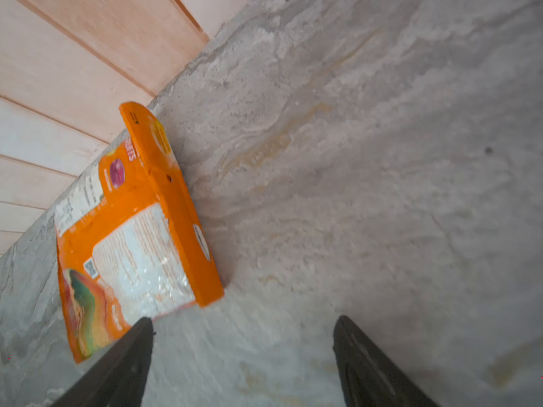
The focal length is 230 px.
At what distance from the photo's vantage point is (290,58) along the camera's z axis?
0.137 metres

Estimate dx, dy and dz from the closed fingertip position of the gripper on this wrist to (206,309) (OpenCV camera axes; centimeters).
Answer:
(-2.7, 1.2, 4.2)

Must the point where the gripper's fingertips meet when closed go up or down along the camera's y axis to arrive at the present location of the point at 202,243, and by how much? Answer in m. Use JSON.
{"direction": "up", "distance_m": 0.027}

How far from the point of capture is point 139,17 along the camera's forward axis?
139 millimetres

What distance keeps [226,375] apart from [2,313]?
37.4 cm

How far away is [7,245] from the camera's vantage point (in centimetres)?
28.2

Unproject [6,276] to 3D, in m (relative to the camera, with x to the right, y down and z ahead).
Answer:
(-0.378, 0.098, 0.277)

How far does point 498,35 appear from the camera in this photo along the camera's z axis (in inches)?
3.94

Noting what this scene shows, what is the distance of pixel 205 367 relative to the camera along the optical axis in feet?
0.428

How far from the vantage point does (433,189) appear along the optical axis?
10.1 centimetres

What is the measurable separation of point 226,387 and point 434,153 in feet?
0.483

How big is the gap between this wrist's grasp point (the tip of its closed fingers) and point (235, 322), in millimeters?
37

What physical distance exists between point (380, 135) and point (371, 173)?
0.056ft

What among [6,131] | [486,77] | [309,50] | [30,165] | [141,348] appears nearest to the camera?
[141,348]

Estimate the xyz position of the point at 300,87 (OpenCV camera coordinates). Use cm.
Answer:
(1.5, -6.2, 13.1)

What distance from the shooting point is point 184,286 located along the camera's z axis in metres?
0.127

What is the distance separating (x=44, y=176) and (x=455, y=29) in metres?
0.338

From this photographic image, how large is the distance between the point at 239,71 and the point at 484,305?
0.535ft

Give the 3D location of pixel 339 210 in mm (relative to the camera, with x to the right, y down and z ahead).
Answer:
(31, 3, 114)

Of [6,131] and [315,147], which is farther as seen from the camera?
[6,131]

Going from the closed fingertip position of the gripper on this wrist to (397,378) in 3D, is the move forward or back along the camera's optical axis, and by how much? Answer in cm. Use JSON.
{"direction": "back", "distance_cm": 2.7}

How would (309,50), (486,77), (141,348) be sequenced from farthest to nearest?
(309,50), (486,77), (141,348)

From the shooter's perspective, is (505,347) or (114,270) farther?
(114,270)

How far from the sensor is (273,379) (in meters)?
0.114

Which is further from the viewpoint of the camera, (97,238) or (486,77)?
(97,238)

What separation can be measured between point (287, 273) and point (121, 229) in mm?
103

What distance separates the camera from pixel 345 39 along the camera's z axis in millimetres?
125
